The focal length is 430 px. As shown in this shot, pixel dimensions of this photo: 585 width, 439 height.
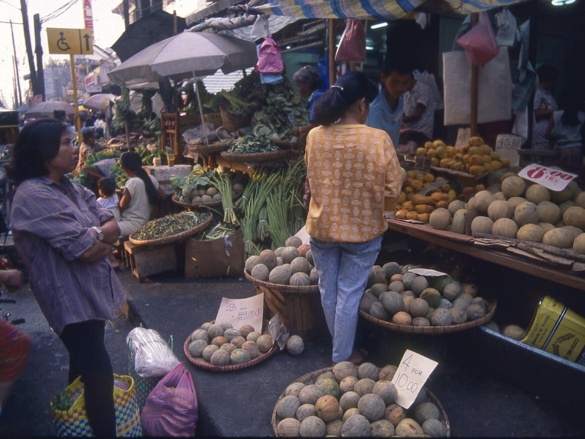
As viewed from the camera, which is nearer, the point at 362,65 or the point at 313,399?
the point at 313,399

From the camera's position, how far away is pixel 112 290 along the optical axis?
91.4 inches

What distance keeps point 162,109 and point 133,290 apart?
585 centimetres

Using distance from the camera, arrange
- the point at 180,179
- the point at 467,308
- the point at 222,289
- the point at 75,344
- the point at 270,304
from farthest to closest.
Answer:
the point at 180,179 → the point at 222,289 → the point at 270,304 → the point at 467,308 → the point at 75,344

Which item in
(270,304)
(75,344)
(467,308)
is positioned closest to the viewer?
(75,344)

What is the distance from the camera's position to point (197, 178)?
6050 millimetres

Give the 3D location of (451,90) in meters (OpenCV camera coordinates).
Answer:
(1.64, -1.33, 4.51)

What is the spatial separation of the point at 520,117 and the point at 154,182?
4.69m

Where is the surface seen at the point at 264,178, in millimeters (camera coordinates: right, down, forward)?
(-353, -527, 5562)

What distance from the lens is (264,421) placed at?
2695 millimetres

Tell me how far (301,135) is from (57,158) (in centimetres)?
362

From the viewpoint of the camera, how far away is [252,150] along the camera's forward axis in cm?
558

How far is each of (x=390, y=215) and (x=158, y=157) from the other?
5.71m

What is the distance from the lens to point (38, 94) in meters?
18.4

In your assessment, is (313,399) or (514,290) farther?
(514,290)

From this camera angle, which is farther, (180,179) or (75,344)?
(180,179)

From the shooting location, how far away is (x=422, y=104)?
6.28 m

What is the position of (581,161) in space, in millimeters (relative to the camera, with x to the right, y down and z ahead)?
(2300, -458, 3490)

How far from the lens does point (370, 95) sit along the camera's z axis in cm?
282

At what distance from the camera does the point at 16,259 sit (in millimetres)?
6541

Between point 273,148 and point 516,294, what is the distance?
352cm

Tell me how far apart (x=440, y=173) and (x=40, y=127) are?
313 cm

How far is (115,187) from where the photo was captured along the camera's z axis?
633cm
